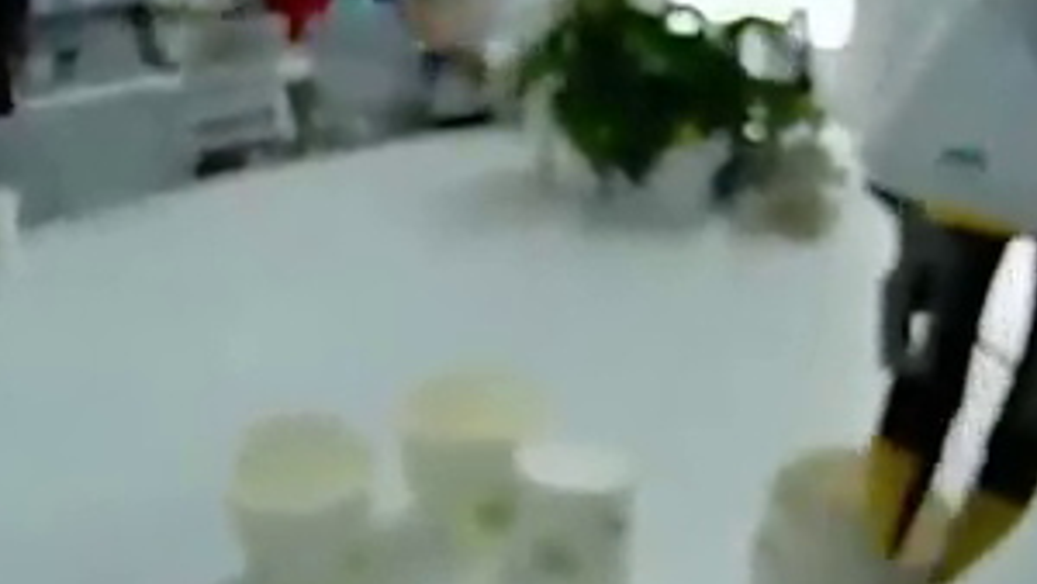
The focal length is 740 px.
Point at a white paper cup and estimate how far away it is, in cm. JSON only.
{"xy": [464, 419], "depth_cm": 33.4}
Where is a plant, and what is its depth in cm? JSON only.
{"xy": [634, 81], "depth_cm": 80.4}
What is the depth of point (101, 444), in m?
0.45
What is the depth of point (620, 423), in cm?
48.3
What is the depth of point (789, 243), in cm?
83.8
